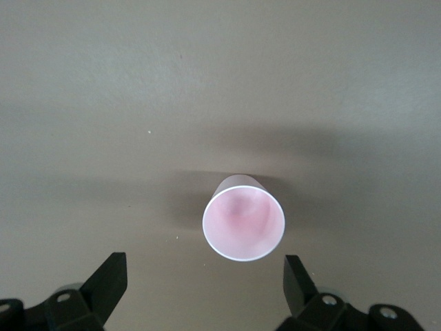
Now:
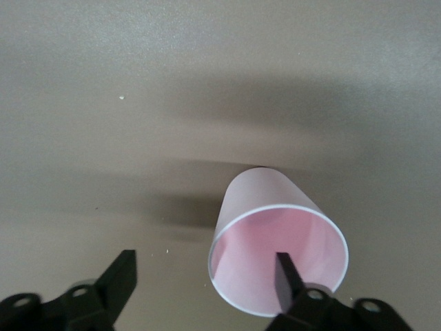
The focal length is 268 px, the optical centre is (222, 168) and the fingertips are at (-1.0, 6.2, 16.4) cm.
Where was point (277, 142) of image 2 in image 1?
[265, 160]
